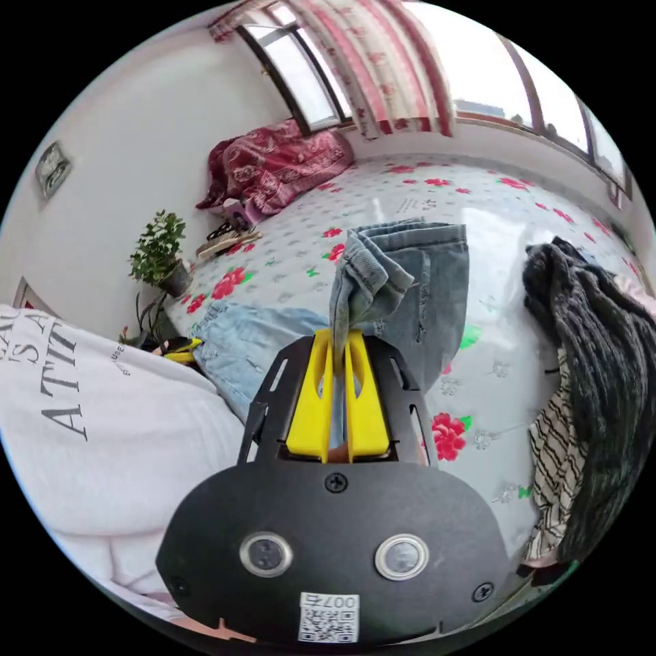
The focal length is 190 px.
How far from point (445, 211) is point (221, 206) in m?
1.368

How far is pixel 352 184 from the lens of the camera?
3.201 ft

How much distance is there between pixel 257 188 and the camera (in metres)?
0.935

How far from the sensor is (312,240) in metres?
0.703

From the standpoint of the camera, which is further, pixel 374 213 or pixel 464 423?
pixel 374 213

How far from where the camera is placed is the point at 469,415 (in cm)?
24.9

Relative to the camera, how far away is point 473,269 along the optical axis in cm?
39.0

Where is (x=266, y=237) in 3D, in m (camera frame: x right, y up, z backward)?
(-0.326, 0.504, -0.886)

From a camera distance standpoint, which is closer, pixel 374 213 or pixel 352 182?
pixel 374 213

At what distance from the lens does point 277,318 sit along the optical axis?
49.0 centimetres

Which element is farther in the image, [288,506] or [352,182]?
[352,182]

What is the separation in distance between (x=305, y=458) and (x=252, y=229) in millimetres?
1280

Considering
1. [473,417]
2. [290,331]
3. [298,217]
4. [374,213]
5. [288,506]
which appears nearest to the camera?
[288,506]

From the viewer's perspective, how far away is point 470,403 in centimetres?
25.7

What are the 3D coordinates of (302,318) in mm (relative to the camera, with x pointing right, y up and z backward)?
(-66, 40, -463)

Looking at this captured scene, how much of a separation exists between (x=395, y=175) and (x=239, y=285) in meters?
1.105

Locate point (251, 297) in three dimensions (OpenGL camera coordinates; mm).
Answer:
(-270, 130, -622)

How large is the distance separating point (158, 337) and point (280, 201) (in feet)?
3.820

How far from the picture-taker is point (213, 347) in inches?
20.18

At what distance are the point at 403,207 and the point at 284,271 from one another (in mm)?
548

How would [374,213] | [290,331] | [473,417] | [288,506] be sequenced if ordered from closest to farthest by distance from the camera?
[288,506]
[473,417]
[290,331]
[374,213]

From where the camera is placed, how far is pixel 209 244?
1.005 metres

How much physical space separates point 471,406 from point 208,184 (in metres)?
1.833
